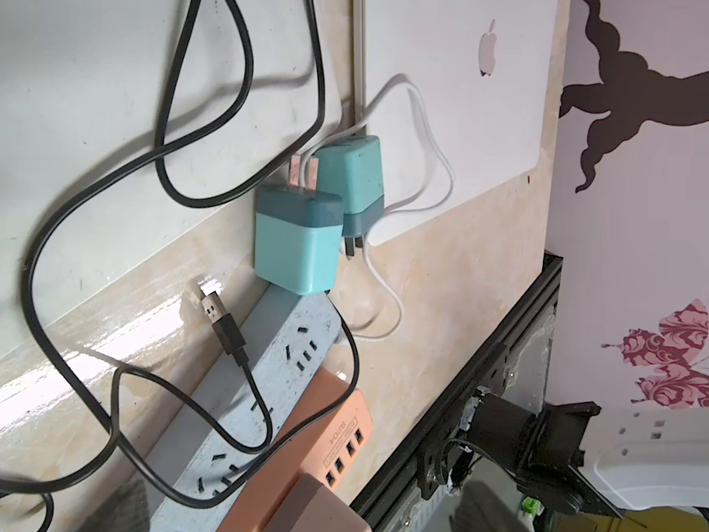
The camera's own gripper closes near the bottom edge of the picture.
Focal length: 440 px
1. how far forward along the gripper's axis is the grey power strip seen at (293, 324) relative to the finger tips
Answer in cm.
The forward offset of the grey power strip seen at (293, 324) from the gripper's fingertips along the approach axis is 12.8cm.
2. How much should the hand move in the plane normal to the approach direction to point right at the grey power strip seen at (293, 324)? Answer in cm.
The in-plane displacement from the gripper axis to the grey power strip seen at (293, 324) amounts to 0.1cm to the left and 4.1cm down.
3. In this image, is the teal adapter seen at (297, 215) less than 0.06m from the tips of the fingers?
No
